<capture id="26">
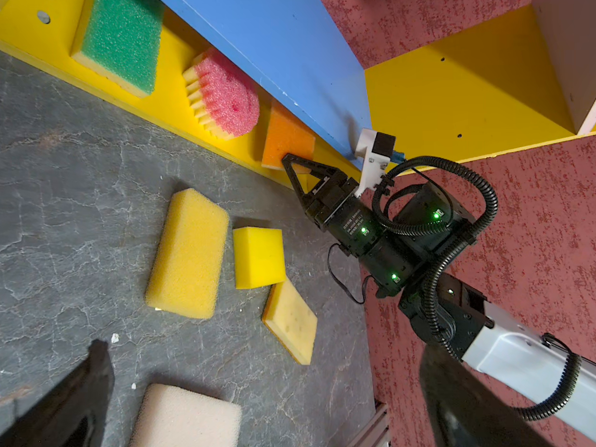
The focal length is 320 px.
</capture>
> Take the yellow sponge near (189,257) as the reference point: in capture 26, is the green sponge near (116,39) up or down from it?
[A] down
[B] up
B
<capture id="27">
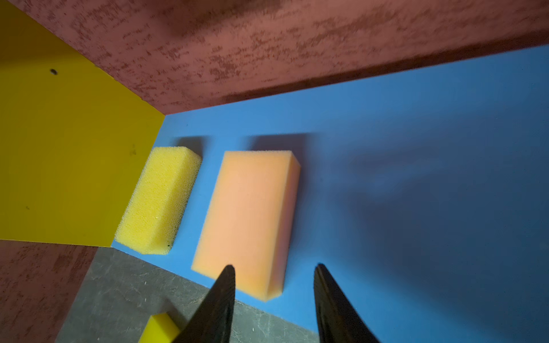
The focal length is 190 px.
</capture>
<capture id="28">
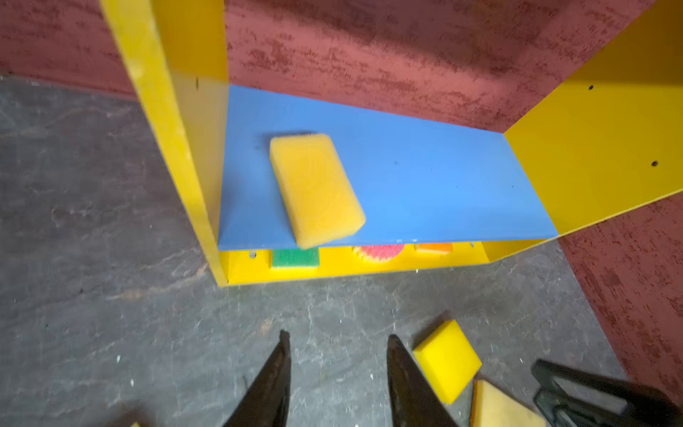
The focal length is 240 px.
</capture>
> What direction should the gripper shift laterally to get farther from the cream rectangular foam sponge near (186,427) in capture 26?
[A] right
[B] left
A
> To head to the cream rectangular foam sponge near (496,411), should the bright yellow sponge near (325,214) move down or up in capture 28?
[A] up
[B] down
B
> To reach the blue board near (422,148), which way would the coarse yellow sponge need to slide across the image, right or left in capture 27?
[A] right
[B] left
A
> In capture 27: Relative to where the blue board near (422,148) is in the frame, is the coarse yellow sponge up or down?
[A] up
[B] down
B
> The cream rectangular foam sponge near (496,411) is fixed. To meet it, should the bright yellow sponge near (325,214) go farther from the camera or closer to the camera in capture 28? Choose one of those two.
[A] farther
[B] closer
A
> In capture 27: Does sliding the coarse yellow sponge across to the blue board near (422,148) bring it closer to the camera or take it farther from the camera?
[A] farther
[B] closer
B
